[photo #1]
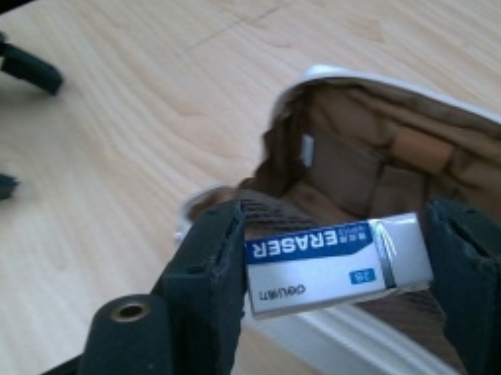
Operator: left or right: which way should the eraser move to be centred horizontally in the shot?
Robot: left
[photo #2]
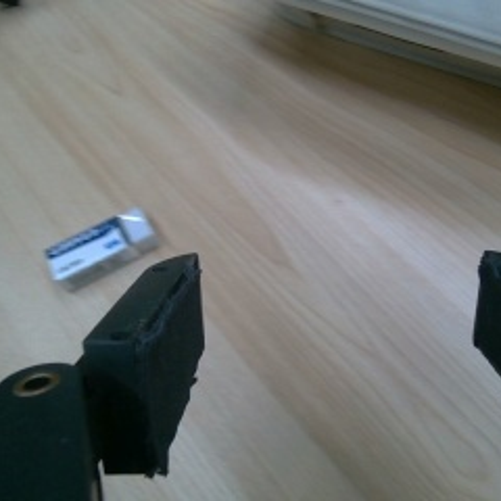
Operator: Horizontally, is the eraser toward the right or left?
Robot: left
